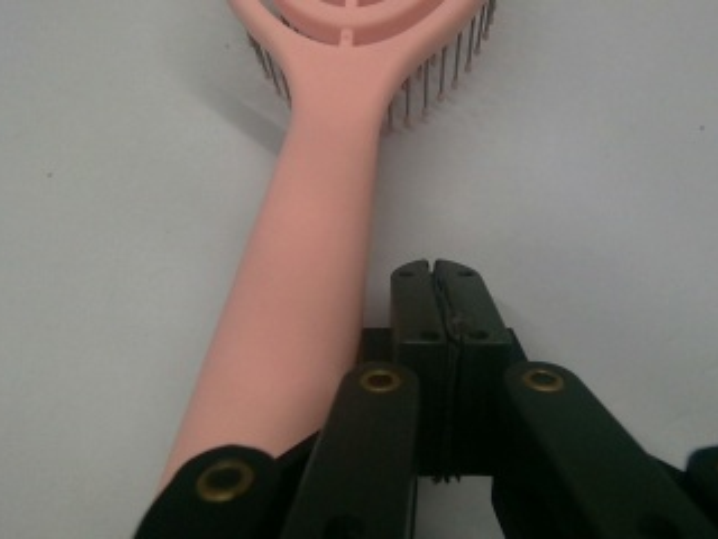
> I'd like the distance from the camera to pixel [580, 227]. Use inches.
5
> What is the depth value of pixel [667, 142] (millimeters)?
136
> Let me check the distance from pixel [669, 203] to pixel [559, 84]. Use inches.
2
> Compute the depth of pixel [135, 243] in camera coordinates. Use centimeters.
12
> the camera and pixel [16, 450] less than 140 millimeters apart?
Yes.
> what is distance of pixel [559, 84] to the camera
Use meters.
0.14
